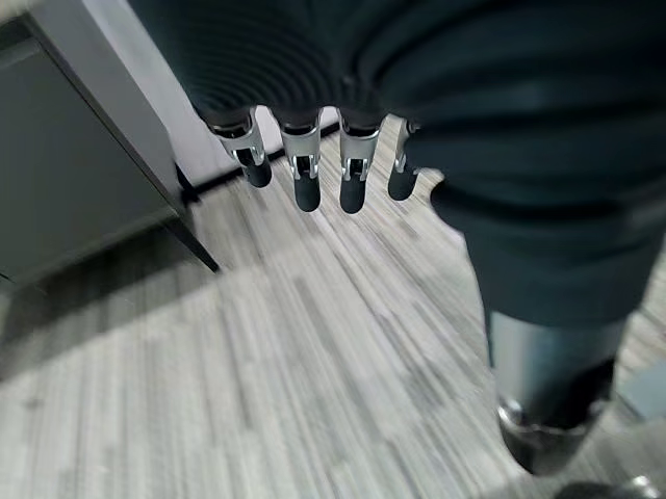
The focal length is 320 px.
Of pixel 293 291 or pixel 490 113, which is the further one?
pixel 293 291

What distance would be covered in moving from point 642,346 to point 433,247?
1.277ft

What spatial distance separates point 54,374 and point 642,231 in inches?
37.16

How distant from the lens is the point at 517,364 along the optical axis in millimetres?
104

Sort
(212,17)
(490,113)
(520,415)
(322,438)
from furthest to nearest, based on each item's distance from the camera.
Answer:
(322,438)
(520,415)
(212,17)
(490,113)

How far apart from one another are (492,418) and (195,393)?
0.504 m

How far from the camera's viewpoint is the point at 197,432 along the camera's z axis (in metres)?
0.548

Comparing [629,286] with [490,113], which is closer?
[490,113]

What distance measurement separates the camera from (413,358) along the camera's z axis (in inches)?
22.19

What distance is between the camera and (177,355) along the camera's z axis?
668 millimetres

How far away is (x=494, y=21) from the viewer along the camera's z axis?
50 millimetres

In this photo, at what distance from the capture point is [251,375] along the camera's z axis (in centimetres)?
60.2

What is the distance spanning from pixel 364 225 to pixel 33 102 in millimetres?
637

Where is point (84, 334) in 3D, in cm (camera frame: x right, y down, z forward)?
(-58.9, 15.4, 75.7)

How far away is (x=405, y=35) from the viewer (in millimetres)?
42

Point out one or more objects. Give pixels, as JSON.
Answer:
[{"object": "dark cabinet", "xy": [73, 177]}]

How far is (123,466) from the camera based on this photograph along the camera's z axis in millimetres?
533

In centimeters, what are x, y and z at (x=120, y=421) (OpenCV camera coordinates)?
(-39.4, 27.7, 58.8)
